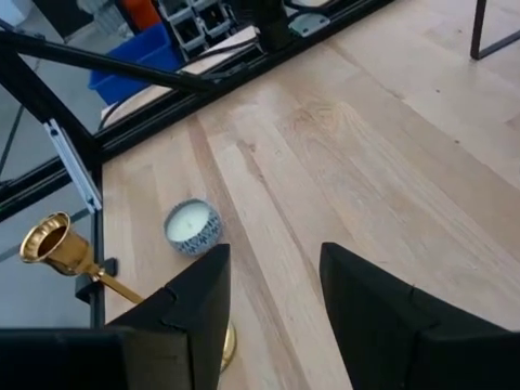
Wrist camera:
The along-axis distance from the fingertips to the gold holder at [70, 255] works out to 8 cm.
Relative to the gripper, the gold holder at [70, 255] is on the left.
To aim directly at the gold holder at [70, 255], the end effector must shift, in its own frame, down.
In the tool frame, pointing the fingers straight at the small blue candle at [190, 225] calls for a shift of 7 cm to the left and 11 cm down.
